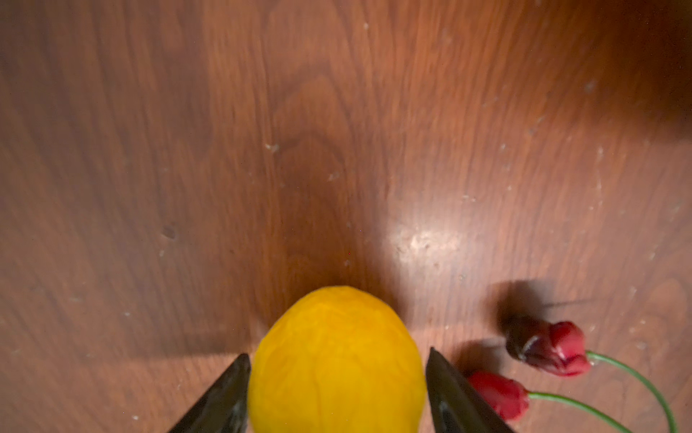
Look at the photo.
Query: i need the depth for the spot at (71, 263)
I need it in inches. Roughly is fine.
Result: The spot at (71, 263) has a depth from the camera of 3 inches.
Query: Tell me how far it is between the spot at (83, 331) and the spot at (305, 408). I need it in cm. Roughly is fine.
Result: The spot at (305, 408) lies at a distance from the spot at (83, 331) of about 9 centimeters.
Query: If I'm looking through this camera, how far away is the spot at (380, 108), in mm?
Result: The distance from the camera to the spot at (380, 108) is 76 millimeters.
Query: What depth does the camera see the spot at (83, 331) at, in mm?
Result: From where the picture was taken, the spot at (83, 331) is about 92 millimeters away.
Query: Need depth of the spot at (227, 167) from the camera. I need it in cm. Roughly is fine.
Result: Measured from the camera, the spot at (227, 167) is 8 centimeters away.
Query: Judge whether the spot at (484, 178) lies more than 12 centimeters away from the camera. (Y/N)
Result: N
